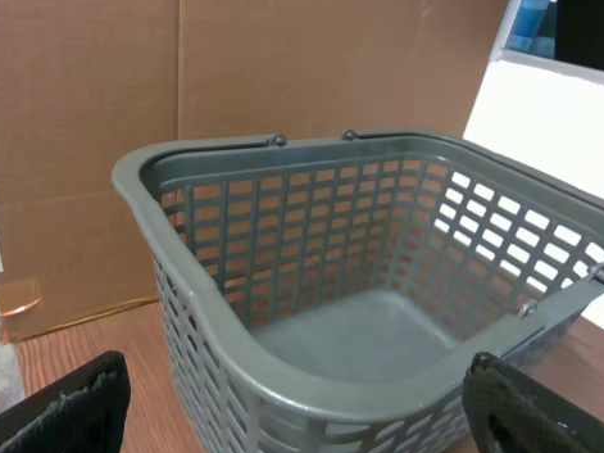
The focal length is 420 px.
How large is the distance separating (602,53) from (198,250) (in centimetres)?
71.4

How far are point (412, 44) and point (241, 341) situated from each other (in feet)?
1.939

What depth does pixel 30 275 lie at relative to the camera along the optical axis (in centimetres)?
45.8

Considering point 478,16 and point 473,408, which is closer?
point 473,408

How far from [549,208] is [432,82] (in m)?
0.346

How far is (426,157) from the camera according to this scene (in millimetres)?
544

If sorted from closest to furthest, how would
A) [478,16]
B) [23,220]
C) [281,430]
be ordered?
[281,430] → [23,220] → [478,16]

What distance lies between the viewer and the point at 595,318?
0.718 m

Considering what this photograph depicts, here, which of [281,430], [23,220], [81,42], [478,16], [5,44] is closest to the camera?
[281,430]

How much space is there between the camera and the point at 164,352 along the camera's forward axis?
0.509 metres

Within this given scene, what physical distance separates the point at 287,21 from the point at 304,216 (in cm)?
23.4

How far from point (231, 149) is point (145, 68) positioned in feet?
0.443

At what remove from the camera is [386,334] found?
56.0cm

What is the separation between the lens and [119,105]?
42.8 cm

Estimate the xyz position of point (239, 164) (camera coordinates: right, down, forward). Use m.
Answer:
(-0.061, -0.059, 0.400)

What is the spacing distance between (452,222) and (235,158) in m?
0.302

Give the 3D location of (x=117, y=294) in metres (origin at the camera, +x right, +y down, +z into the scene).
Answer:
(-0.241, 0.089, 0.538)

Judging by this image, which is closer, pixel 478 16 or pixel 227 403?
pixel 227 403

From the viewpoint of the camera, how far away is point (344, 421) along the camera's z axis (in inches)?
6.35

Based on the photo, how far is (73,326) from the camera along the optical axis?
1.705 feet

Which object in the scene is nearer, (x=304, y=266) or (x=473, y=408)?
(x=473, y=408)

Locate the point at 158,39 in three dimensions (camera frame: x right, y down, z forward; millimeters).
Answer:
(-146, -190, 419)

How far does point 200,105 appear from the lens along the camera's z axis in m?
0.481
